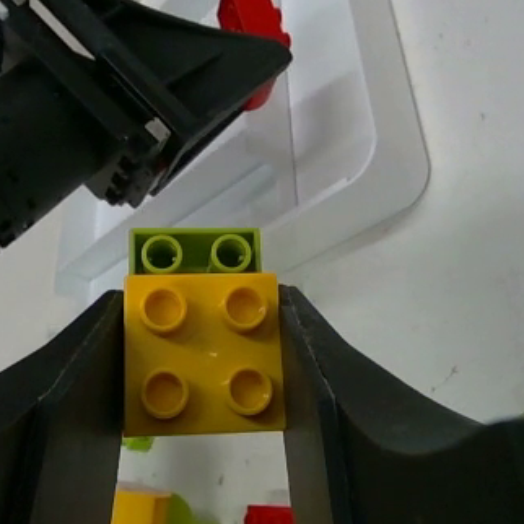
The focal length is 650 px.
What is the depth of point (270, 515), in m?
0.30
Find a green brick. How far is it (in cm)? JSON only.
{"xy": [197, 251], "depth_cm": 15.3}
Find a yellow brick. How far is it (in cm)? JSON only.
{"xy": [200, 353], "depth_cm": 12.9}
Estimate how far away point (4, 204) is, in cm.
24.4
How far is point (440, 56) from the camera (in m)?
0.33
